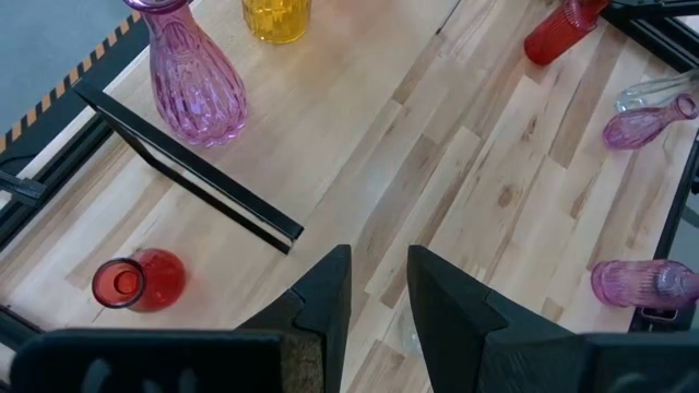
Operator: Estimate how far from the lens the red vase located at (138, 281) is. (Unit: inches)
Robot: About 12.3 inches
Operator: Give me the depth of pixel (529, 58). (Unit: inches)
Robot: About 22.6 inches
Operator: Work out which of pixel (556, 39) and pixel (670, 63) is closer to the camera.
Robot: Pixel (556, 39)
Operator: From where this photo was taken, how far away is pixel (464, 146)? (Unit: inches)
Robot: About 20.3 inches
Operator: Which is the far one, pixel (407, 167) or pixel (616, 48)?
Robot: Pixel (616, 48)
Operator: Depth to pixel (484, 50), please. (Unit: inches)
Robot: About 22.0 inches
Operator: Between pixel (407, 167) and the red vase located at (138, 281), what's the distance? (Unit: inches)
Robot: About 13.5 inches
